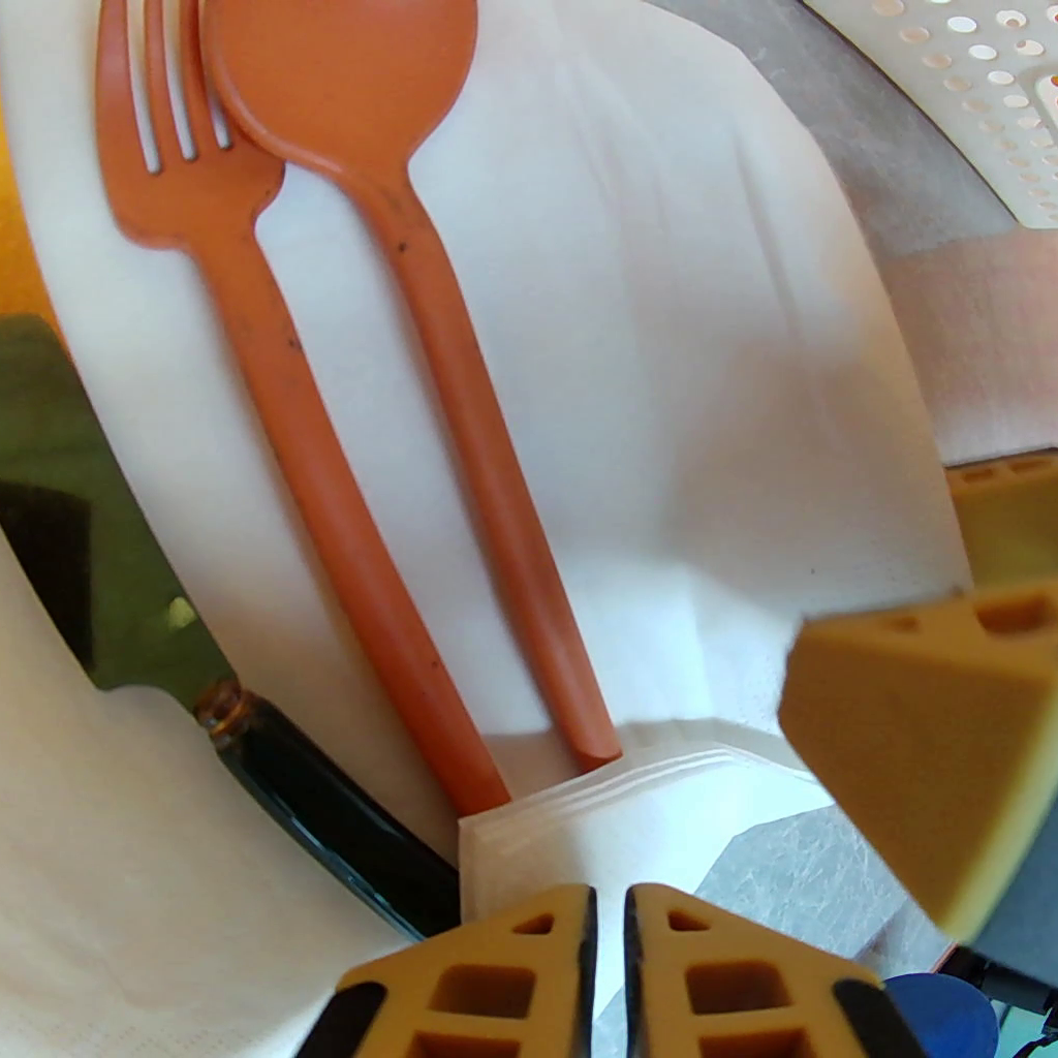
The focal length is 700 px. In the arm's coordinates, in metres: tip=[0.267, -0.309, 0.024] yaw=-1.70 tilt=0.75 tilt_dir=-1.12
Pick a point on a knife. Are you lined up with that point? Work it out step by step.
Knife: pixel (98, 570)
Where the gripper would land if lowered vertically: (547, 867)
Error right in the picture: about -0.055 m
Error up in the picture: about 0.046 m
Picture right, in the arm's axes = (cos(yaw), sin(yaw)) = (cos(-1.70), sin(-1.70)) = (-0.129, -0.992)
Picture up, in the arm's axes = (-sin(yaw), cos(yaw)) = (0.992, -0.129)
Move = error right * picture right + error up * picture up = -0.055 * (-0.129, -0.992) + 0.046 * (0.992, -0.129) = (0.053, 0.049) m
Target = tip + move = (0.267, -0.309) + (0.053, 0.049) = (0.320, -0.260) m
Distance to move = sqrt(0.053^2 + 0.049^2) = 0.072 m
Lined up (within 0.02 m)? 0.072 >= 0.02, so no
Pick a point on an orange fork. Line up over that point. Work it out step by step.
Orange fork: pixel (204, 204)
Where the gripper would land if lowered vertically: (547, 867)
Error right in the picture: about -0.046 m
Error up in the picture: about 0.087 m
Picture right, in the arm's axes = (cos(yaw), sin(yaw)) = (cos(-1.70), sin(-1.70)) = (-0.129, -0.992)
Picture up, in the arm's axes = (-sin(yaw), cos(yaw)) = (0.992, -0.129)
Move = error right * picture right + error up * picture up = -0.046 * (-0.129, -0.992) + 0.087 * (0.992, -0.129) = (0.092, 0.034) m
Target = tip + move = (0.267, -0.309) + (0.092, 0.034) = (0.359, -0.275) m
Distance to move = sqrt(0.092^2 + 0.034^2) = 0.098 m
Lined up to begin with (within 0.02 m)? 0.098 >= 0.02, so no
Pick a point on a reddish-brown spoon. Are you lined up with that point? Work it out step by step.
Reddish-brown spoon: pixel (342, 86)
Where the gripper would land if lowered vertically: (547, 867)
Error right in the picture: about -0.032 m
Error up in the picture: about 0.104 m
Picture right, in the arm's axes = (cos(yaw), sin(yaw)) = (cos(-1.70), sin(-1.70)) = (-0.129, -0.992)
Picture up, in the arm's axes = (-sin(yaw), cos(yaw)) = (0.992, -0.129)
Move = error right * picture right + error up * picture up = -0.032 * (-0.129, -0.992) + 0.104 * (0.992, -0.129) = (0.107, 0.018) m
Target = tip + move = (0.267, -0.309) + (0.107, 0.018) = (0.374, -0.291) m
Distance to move = sqrt(0.107^2 + 0.018^2) = 0.109 m
Lined up (within 0.02 m)? 0.109 >= 0.02, so no
